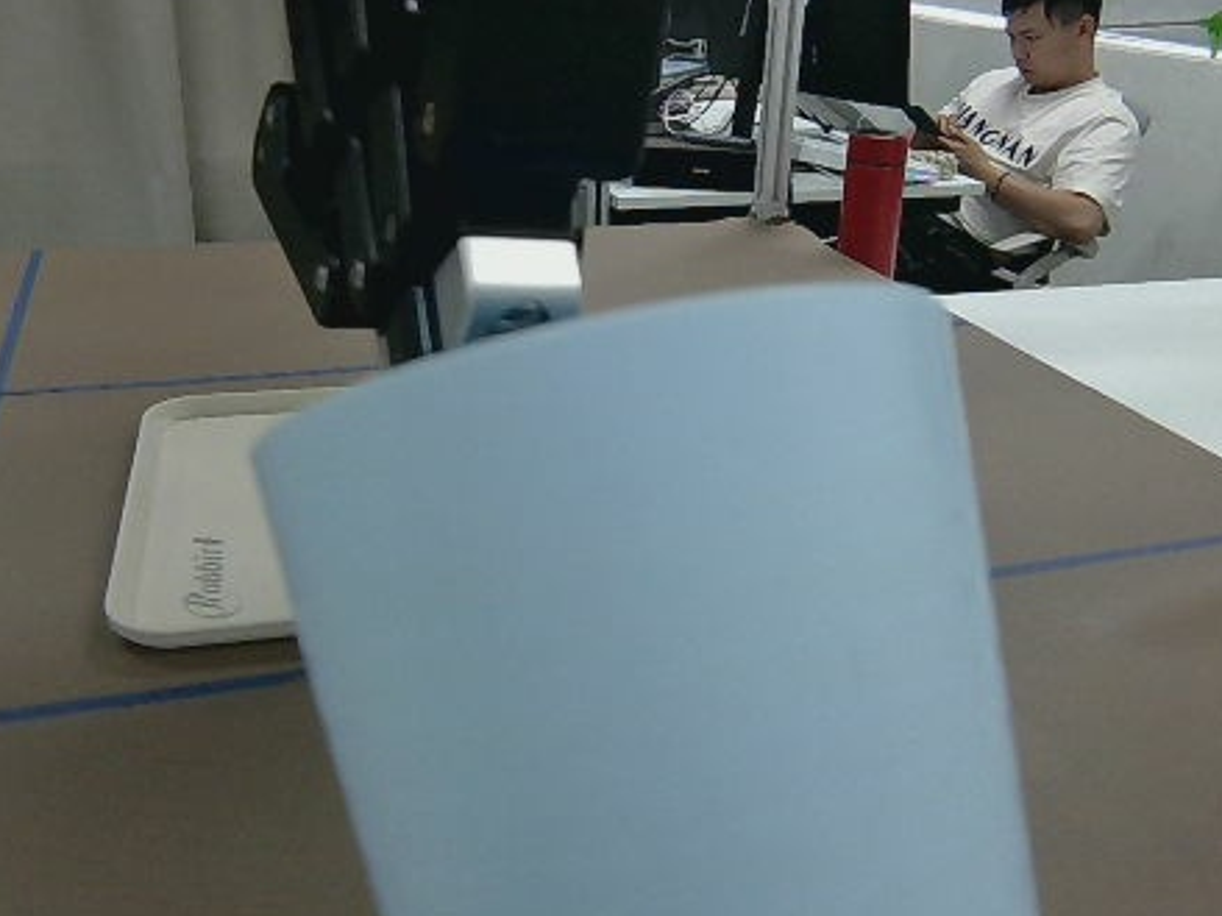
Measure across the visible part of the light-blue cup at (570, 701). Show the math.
Physical size ~ 7.4 cm
Edge pixels: (331, 739), (994, 636)
Apparent size = sqrt((994 - 331)**2 + (739 - 636)**2) = 671 px
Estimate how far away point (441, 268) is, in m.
0.19
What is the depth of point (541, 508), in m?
0.12
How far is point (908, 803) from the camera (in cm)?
12.0
